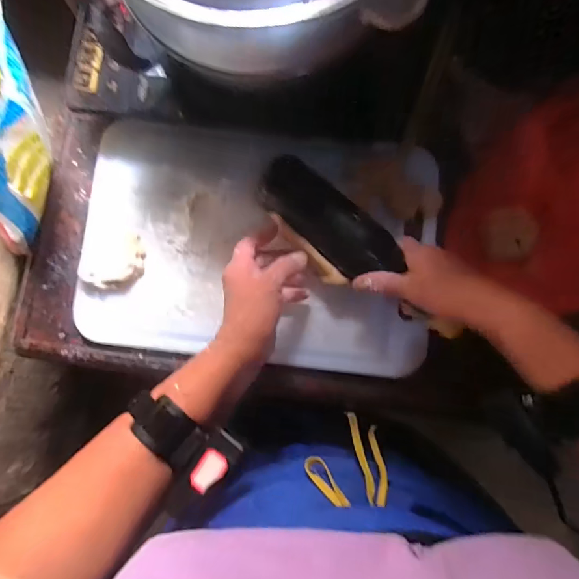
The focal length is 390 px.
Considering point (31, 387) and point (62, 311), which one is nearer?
point (62, 311)

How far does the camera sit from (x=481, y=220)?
457 millimetres

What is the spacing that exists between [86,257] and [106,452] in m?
0.255

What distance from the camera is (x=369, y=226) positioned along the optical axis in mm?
409

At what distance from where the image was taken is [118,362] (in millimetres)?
469

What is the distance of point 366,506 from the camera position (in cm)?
27.2

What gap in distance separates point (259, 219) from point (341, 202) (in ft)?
0.358

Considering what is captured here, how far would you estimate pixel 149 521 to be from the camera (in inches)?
11.37

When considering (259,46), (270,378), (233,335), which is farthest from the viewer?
(270,378)

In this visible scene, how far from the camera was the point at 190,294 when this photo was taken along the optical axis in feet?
1.515

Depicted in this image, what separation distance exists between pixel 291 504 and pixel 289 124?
40.8 cm

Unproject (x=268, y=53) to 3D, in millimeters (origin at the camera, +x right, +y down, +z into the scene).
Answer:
(-21, -240, 394)

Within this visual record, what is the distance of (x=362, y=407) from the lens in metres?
0.454

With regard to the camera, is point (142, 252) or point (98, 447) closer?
point (98, 447)

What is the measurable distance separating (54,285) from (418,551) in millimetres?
480

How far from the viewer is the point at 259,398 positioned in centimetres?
44.5

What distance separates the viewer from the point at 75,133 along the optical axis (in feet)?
1.681

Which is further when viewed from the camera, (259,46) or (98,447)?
(259,46)

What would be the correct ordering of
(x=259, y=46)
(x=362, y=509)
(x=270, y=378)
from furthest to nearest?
(x=270, y=378) → (x=259, y=46) → (x=362, y=509)

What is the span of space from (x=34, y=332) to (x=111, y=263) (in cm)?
13.4

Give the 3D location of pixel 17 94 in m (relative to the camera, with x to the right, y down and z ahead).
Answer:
(-0.242, -0.175, 0.346)

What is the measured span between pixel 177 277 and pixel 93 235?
11.7 cm

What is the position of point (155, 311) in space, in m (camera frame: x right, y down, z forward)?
(-0.159, 0.026, 0.460)
